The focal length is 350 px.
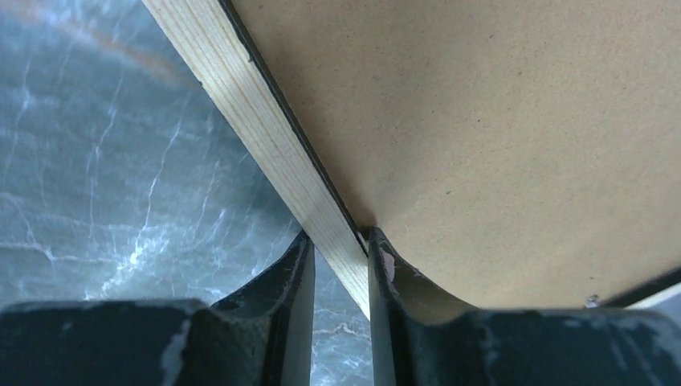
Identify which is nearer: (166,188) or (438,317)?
(438,317)

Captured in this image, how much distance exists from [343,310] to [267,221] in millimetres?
77

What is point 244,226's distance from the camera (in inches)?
5.66

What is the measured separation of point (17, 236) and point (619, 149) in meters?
0.253

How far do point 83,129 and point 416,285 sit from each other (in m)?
0.111

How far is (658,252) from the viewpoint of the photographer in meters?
0.220

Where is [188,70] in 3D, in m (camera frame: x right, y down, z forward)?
(-0.048, -0.038, 0.106)

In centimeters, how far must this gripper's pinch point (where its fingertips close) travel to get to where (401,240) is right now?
3.2

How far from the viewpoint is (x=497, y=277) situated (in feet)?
0.646

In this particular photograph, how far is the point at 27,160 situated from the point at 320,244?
0.338 ft

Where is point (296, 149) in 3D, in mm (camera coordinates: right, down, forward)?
(-17, -16, 122)

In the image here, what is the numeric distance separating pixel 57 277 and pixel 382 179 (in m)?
0.135

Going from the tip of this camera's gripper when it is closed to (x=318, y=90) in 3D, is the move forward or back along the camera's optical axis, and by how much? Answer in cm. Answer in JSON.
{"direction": "back", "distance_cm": 3.2}

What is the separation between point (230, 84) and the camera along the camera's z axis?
10.9 centimetres

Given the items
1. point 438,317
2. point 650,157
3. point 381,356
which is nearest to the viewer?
point 438,317

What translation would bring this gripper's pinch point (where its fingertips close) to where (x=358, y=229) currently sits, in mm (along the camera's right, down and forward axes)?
(8, -3, 6)

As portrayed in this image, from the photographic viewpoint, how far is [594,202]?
181 millimetres

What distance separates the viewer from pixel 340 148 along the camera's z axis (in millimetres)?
132

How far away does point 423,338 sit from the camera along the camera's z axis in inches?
1.80

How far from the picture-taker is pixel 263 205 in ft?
0.461

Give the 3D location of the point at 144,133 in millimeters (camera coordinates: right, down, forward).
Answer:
(-66, -20, 113)

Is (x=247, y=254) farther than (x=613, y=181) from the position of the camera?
No

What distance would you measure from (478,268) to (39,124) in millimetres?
195

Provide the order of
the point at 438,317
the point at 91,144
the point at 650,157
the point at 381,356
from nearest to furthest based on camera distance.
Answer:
the point at 438,317 → the point at 381,356 → the point at 91,144 → the point at 650,157

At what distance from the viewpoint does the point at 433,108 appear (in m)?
0.130

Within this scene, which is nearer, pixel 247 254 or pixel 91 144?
pixel 91 144

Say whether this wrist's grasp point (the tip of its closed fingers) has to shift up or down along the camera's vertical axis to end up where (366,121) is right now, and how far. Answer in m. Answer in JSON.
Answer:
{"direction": "up", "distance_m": 0.045}
